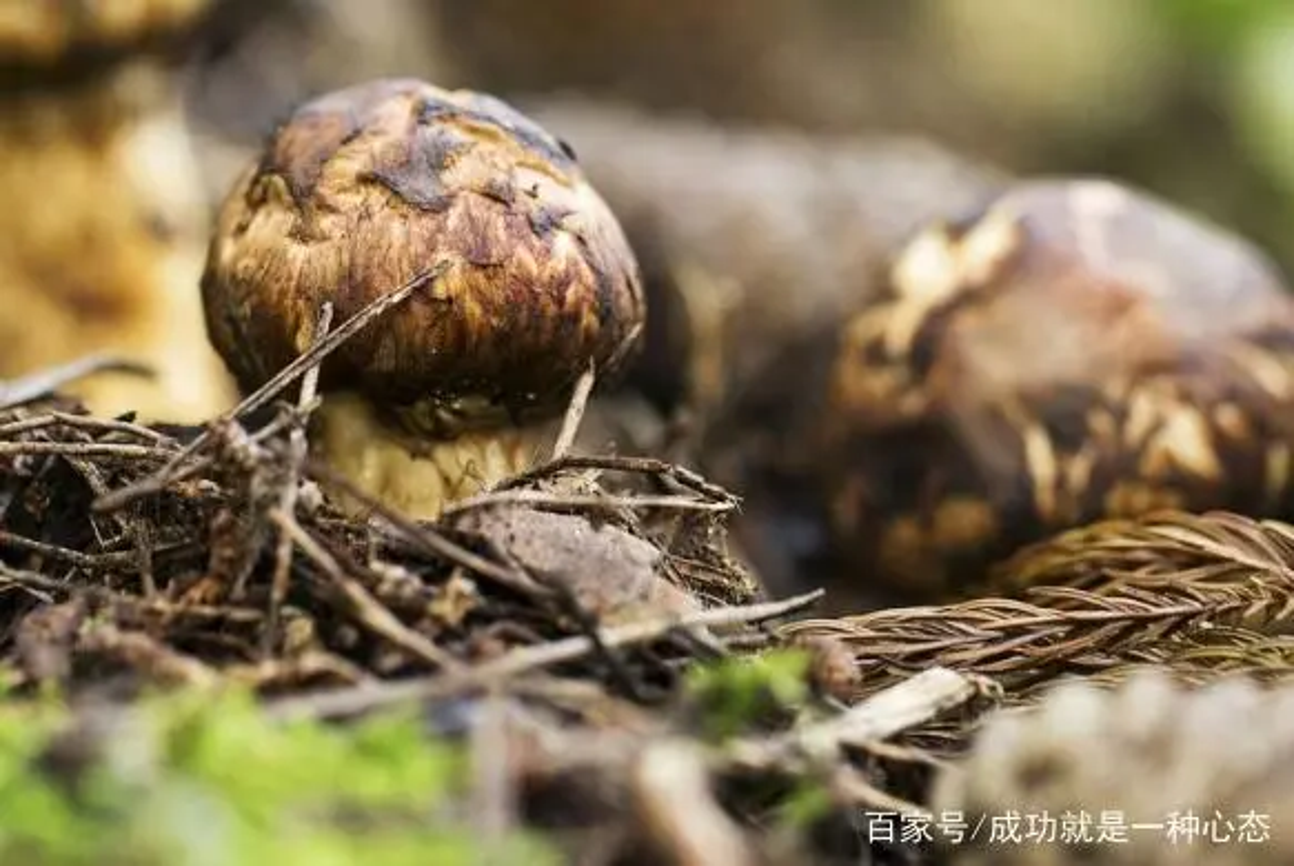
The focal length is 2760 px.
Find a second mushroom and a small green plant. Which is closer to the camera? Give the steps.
Second mushroom: pixel (456, 329), depth ≈ 32.8 cm
Small green plant: pixel (749, 691), depth ≈ 27.3 cm
Depths: 27.3 < 32.8
Closer: small green plant
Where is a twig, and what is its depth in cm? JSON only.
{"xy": [529, 658], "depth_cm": 27.0}
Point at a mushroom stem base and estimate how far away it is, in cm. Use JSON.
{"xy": [418, 458], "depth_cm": 35.1}
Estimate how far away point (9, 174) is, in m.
0.505
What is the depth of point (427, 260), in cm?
32.6
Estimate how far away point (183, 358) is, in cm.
51.8
